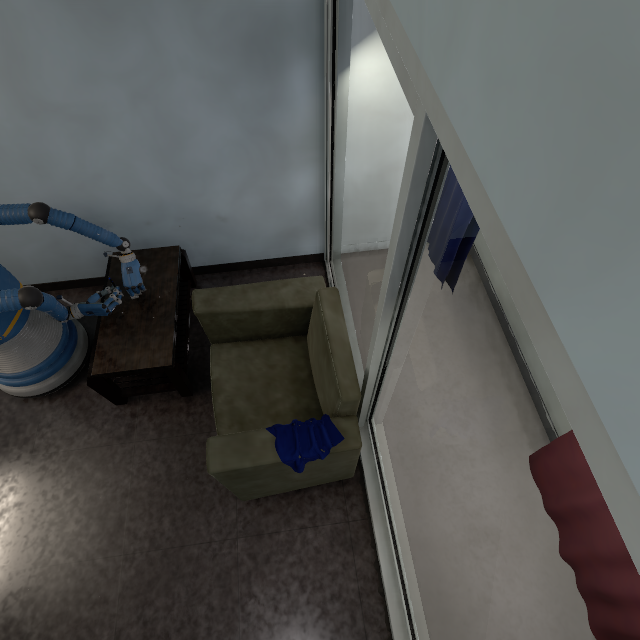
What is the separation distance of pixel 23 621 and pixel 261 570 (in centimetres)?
117.3

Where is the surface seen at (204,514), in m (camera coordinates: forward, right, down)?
(2.276, -0.635, 1.069)

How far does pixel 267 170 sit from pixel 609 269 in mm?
2326

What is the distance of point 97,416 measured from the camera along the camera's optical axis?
257.7cm

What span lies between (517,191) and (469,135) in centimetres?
15.5

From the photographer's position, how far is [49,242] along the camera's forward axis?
106.51 inches

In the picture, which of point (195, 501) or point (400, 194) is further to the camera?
point (195, 501)

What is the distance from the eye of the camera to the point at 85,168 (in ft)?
7.516

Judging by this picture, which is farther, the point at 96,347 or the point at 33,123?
the point at 96,347

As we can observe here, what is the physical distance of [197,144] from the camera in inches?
88.90

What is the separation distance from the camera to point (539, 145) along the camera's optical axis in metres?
0.442

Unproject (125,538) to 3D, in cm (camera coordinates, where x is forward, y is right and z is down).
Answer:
(221.8, -104.2, 117.1)

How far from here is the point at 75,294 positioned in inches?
121.01

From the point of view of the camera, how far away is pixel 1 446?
97.82 inches

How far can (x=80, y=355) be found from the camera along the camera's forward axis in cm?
267.7

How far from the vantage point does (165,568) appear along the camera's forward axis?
2143mm

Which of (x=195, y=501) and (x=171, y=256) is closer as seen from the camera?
(x=195, y=501)

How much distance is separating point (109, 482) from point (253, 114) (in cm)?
218.7

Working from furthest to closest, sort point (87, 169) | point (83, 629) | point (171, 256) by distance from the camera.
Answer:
point (171, 256)
point (87, 169)
point (83, 629)

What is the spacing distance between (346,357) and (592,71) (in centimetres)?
152.3

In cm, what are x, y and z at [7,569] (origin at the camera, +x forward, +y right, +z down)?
(214.8, -162.1, 129.4)

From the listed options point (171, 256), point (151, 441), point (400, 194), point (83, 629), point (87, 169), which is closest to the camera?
point (400, 194)

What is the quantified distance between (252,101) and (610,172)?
6.852 ft
